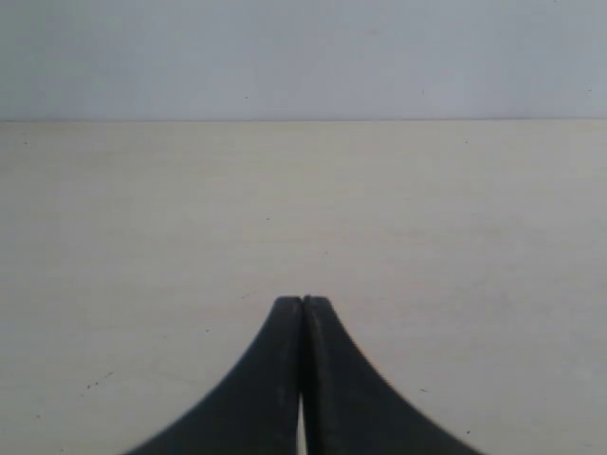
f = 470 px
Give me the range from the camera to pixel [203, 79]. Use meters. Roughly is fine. approx. 0.64 meters
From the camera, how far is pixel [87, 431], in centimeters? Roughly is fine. approx. 28 centimeters
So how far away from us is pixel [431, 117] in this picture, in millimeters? approx. 695 millimeters
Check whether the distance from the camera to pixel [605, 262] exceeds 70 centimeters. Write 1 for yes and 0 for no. 0
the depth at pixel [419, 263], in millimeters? approx. 417 millimeters
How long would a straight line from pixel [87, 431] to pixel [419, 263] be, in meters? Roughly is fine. approx. 0.28 meters
